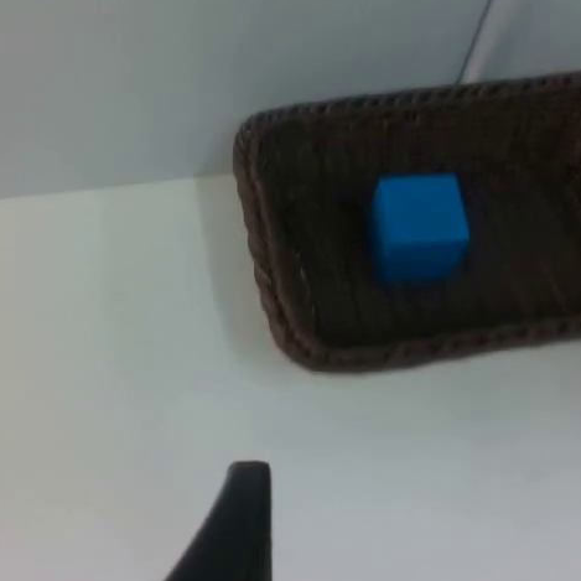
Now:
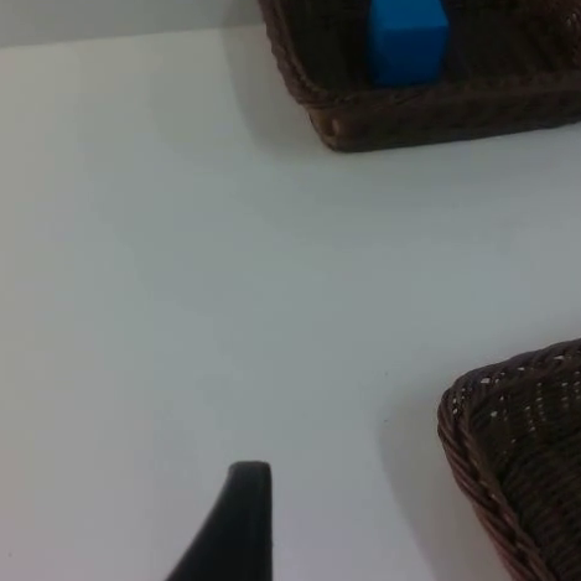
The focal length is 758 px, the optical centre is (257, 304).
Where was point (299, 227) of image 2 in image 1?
[281, 485]
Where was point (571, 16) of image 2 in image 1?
out of view
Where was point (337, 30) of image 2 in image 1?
[334, 192]
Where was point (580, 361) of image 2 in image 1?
out of view
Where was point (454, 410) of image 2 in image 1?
out of view
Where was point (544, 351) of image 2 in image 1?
out of view
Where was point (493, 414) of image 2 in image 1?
out of view
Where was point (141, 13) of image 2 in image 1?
[98, 167]
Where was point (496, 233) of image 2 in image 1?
[514, 498]
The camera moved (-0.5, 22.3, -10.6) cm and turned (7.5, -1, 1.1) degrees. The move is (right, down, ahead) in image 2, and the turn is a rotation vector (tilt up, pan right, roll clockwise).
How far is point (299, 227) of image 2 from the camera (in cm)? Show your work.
Same point in image 1: (281, 485)
Lens distortion: small
Corrected for the turn = (281, 485) rotated by (-7.5, 1, -1.1) degrees = (300, 593)
Shift in y = 593 - 227 = 366 px
Pixels from centre = 593 - 304 = 289 px
Depth = (focal length × move down - pixels from centre × move ahead) / shift = (758 × 22.3 - 289 × (-10.6)) / 366 = (16903.4 - (-3063.4)) / 366 = 19966.8 / 366 = 54.6 cm
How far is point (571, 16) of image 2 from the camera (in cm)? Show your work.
Same point in image 1: out of view, so can't triangulate
Estimated depth ≈ 63.8 cm
